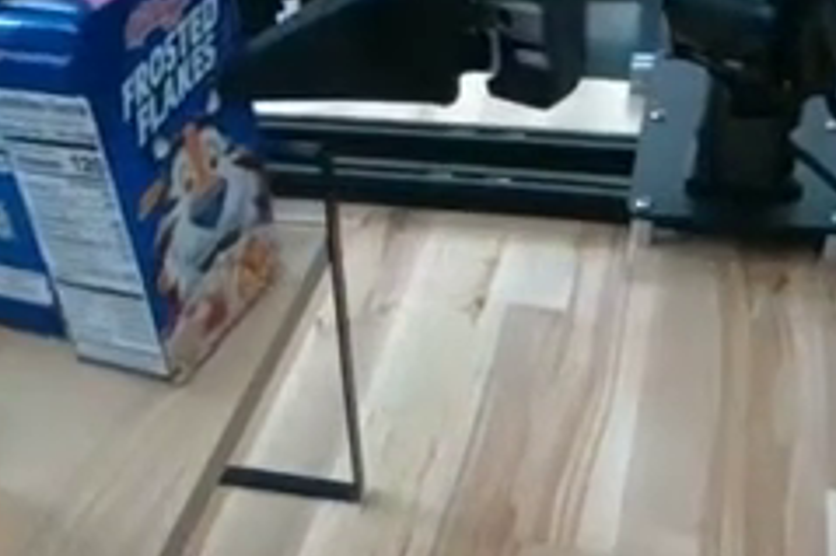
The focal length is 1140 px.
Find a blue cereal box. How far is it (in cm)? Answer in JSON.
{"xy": [113, 29], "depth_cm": 29.8}
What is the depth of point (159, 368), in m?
0.367
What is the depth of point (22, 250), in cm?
36.2
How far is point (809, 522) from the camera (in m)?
0.497
